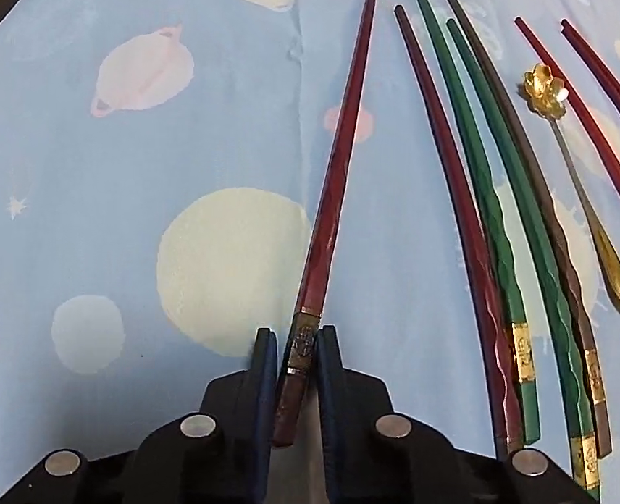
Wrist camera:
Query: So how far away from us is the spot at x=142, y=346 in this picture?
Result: I'd say 121 mm.
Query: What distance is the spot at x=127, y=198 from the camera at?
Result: That's 140 mm.
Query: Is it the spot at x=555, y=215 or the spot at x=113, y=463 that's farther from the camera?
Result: It would be the spot at x=555, y=215.
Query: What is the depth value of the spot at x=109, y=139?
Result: About 149 mm from the camera.
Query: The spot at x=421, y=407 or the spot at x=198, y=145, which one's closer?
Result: The spot at x=421, y=407 is the nearer one.
